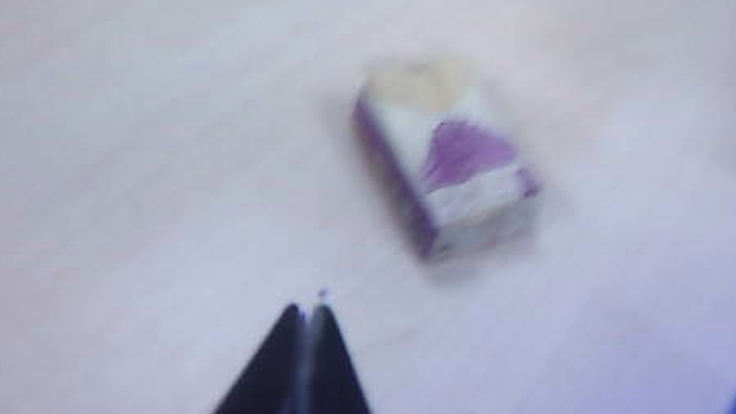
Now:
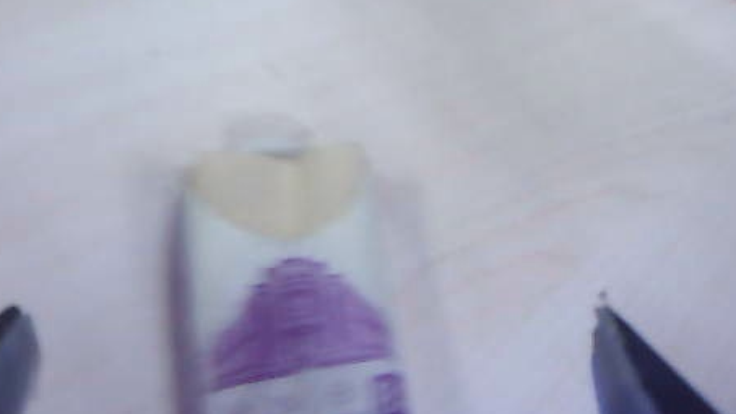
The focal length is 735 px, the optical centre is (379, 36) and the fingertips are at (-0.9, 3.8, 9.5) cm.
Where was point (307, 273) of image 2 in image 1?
[457, 128]
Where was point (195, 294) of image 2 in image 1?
[397, 149]
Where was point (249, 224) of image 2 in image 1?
[414, 108]
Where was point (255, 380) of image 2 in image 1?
[449, 185]
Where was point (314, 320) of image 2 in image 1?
[470, 150]
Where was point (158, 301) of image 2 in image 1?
[359, 170]
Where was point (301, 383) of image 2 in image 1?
[473, 183]
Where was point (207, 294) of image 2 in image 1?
[404, 147]
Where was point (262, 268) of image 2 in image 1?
[430, 129]
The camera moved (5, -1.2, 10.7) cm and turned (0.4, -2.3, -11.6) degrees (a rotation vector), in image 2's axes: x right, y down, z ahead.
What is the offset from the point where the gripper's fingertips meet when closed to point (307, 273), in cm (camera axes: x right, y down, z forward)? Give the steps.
Match in image 1: (457, 128)
Lens distortion: small
Without the rotation = (457, 128) rotated by (-0.4, 2.3, 11.6) degrees = (466, 150)
Shift in x = 466 - 307 = 159 px
Pixels from centre = 466 - 379 = 87 px
Depth = (focal length * move right - pixels from centre * move ahead) / shift = (735 * 5 - 87 * 10.7) / 159 = (3675 - 930.9) / 159 = 2744.1 / 159 = 17.3 cm
Right of the camera = (x - centre x) * depth / focal length = (307 - 379) * 17.3 / 735 = -1.7 cm
Down from the camera = (y - centre y) * depth / focal length = (273 - 36) * 17.3 / 735 = 5.6 cm
From the fingertips = (right, down, depth) - fingertips = (-1.7, 5.6, 17.3) - (-0.9, 3.8, 9.5) = (-0.8, 1.8, 7.8) cm
Between the fingers? no
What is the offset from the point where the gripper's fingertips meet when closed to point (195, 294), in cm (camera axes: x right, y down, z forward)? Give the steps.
Match in image 1: (397, 149)
Lens distortion: small
Without the rotation = (397, 149) rotated by (-0.4, 2.3, 11.6) degrees = (403, 159)
Shift in x = 403 - 195 = 208 px
Pixels from centre = 403 - 379 = 24 px
Depth = (focal length * move right - pixels from centre * move ahead) / shift = (735 * 5 - 24 * 10.7) / 208 = (3675 - 256.8) / 208 = 3418.2 / 208 = 16.4 cm
Right of the camera = (x - centre x) * depth / focal length = (195 - 379) * 16.4 / 735 = -4.1 cm
Down from the camera = (y - centre y) * depth / focal length = (294 - 36) * 16.4 / 735 = 5.8 cm
From the fingertips = (right, down, depth) - fingertips = (-4.1, 5.8, 16.4) - (-0.9, 3.8, 9.5) = (-3.2, 2.0, 6.9) cm
Between the fingers? no
